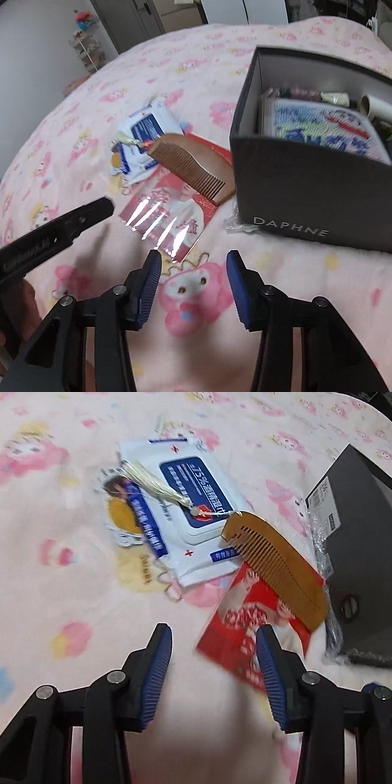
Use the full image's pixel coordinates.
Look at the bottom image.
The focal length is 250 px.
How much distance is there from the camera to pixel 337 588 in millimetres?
209

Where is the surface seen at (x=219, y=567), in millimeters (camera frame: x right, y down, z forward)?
(18, -16, 187)

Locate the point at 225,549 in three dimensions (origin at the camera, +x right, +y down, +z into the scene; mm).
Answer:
(23, -30, 191)

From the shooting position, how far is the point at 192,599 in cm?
17.3

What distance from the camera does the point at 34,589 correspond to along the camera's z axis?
0.134 metres

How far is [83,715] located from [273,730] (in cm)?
12.8

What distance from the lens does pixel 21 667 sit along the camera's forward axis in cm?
11.0

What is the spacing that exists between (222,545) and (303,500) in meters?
0.171

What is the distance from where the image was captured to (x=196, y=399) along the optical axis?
1.155ft

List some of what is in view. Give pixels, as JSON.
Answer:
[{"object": "glossy red packet", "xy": [251, 627]}]

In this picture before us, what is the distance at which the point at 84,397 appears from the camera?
0.245 metres

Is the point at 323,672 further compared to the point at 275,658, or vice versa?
the point at 323,672

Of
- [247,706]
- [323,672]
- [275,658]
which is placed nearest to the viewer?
[275,658]

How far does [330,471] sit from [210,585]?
24.1 cm

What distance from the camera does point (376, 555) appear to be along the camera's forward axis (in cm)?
16.9

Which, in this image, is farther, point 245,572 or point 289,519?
point 289,519

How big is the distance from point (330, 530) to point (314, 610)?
0.104 metres

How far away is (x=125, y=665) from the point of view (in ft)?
0.297
